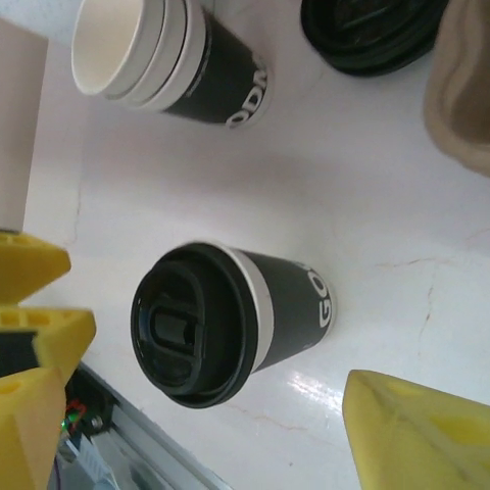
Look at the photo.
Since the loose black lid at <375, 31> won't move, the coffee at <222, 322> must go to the right in the image to meet it.
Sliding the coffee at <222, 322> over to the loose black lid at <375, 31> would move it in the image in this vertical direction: up.
